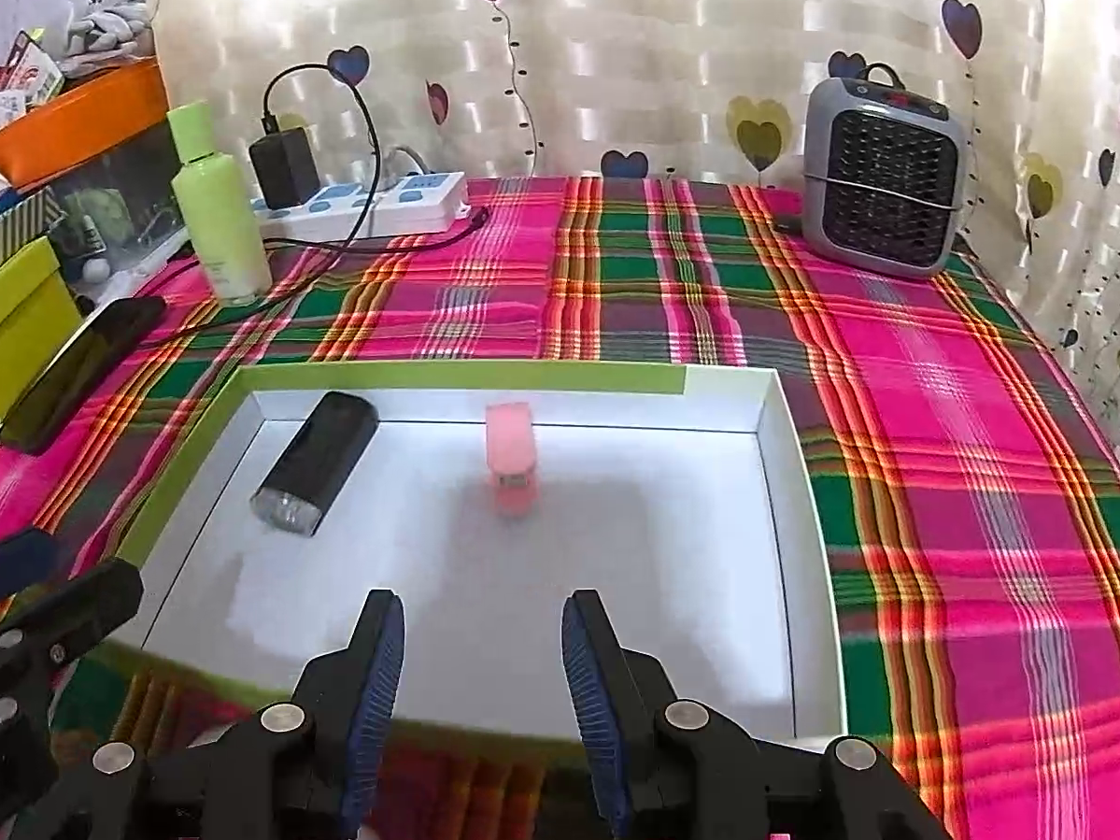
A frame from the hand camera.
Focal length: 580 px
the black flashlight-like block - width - 1.1in
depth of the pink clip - 8.1in
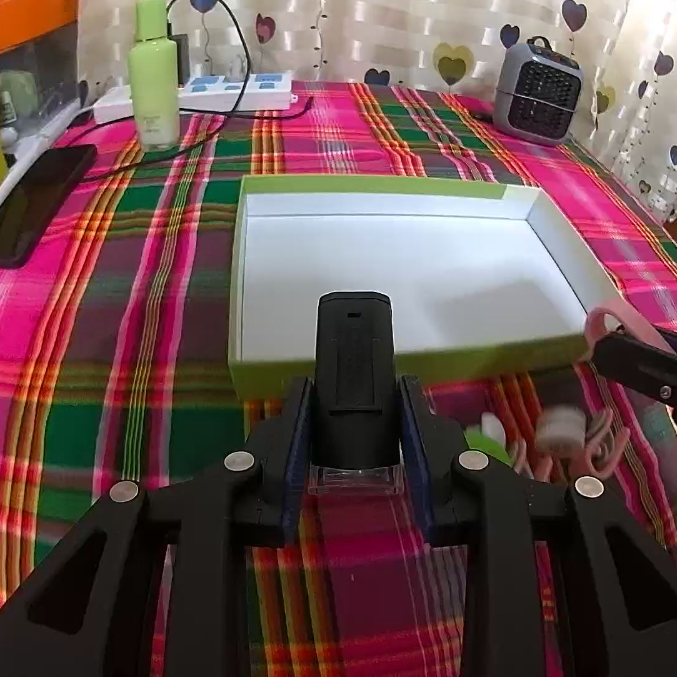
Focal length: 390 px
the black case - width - 1.0in
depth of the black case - 4.6in
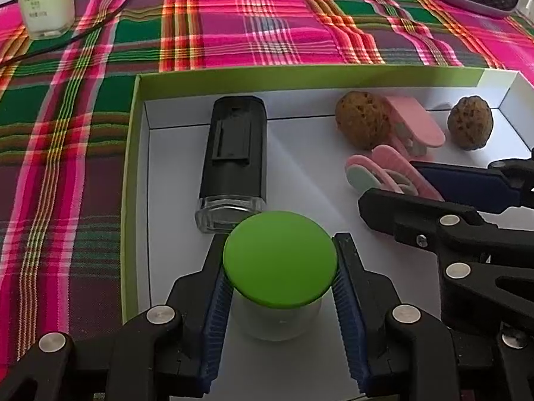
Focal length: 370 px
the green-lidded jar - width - 1.2in
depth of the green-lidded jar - 4.0in
